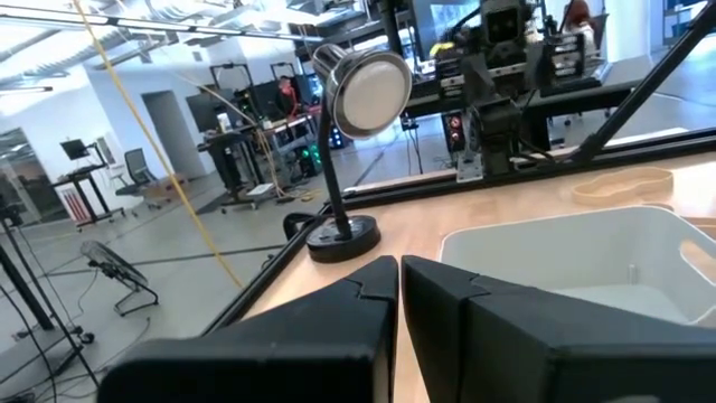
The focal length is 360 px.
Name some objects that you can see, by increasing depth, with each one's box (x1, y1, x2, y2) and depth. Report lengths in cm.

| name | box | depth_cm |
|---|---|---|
| white plastic bin | [441, 206, 716, 327] | 34.1 |
| black desk lamp | [307, 44, 412, 263] | 47.5 |
| beige rubber band | [572, 167, 673, 206] | 54.6 |
| standing desk | [243, 151, 716, 403] | 61.2 |
| standing desk | [525, 56, 651, 150] | 103.0 |
| black tripod | [0, 195, 98, 386] | 245.0 |
| black floor fan | [81, 241, 159, 317] | 263.2 |
| black computer monitor | [186, 88, 242, 132] | 403.5 |
| standing desk | [197, 126, 264, 209] | 413.7 |
| standing desk | [264, 114, 318, 154] | 420.7 |
| standing desk | [51, 165, 125, 229] | 484.8 |
| black computer monitor | [60, 140, 90, 160] | 491.0 |
| black office chair | [115, 148, 161, 210] | 517.9 |

